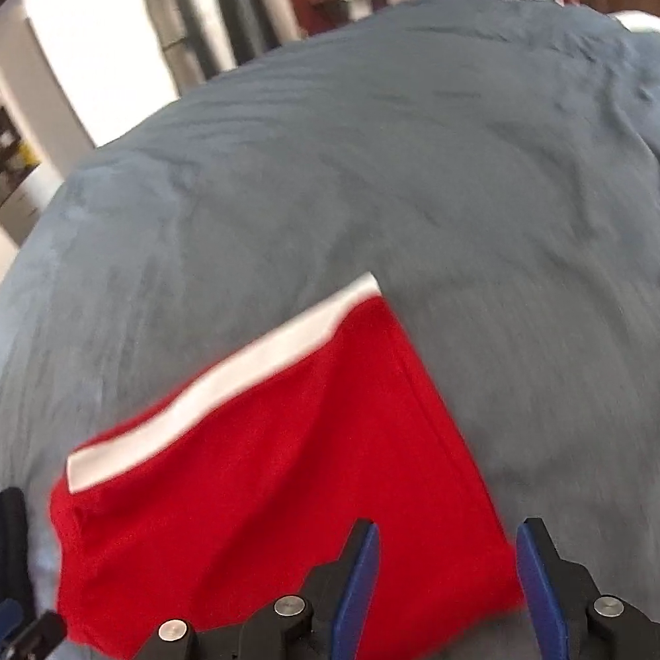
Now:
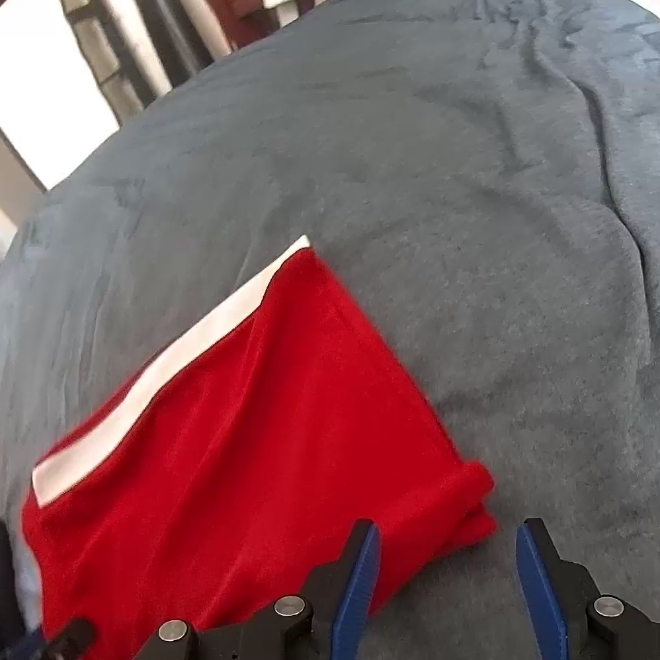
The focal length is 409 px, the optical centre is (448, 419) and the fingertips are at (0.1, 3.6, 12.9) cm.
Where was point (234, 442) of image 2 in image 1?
[291, 481]
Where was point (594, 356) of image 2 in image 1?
[634, 451]
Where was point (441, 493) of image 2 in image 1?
[484, 564]
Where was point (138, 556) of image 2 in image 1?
[177, 571]
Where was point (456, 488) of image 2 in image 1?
[498, 562]
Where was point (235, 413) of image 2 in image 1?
[291, 453]
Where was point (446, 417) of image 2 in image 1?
[495, 493]
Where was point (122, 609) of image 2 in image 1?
[152, 616]
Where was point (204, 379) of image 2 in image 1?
[258, 406]
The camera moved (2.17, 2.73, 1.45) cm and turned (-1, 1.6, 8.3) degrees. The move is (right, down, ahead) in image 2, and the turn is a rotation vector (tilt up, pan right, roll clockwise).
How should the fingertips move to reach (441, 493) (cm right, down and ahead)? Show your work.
Match in image 1: (484, 564)
Lens distortion: too large to triangulate
Depth by eye ≈ 14.1 cm
Right of the camera = (x - centre x) × depth / focal length = (441 - 448) × 14.1 / 409 = -0.2 cm
Down from the camera = (y - centre y) × depth / focal length = (493 - 419) × 14.1 / 409 = 2.6 cm
From the fingertips = (right, down, depth) - fingertips = (-0.2, 2.6, 14.1) - (0.1, 3.6, 12.9) = (-0.3, -1.0, 1.2) cm
Between the fingers? maybe
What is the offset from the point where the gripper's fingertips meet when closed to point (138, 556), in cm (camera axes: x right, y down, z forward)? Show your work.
Match in image 1: (177, 571)
Lens distortion: too large to triangulate
Depth by eye ≈ 15.7 cm
Right of the camera ≈ -16.0 cm
Down from the camera ≈ 7.1 cm
From the fingertips = (right, down, depth) - fingertips = (-16.0, 7.1, 15.7) - (0.1, 3.6, 12.9) = (-16.1, 3.5, 2.8) cm
Between the fingers? no
